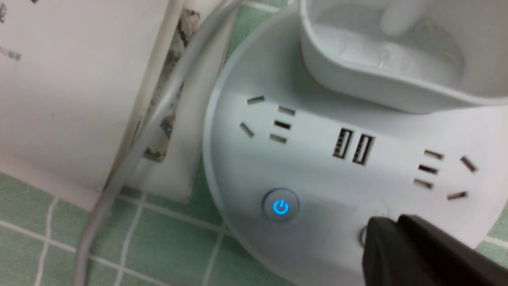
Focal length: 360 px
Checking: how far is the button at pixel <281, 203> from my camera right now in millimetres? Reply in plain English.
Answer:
About 156 millimeters.
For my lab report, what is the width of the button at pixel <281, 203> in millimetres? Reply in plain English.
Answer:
I'd estimate 16 millimeters.
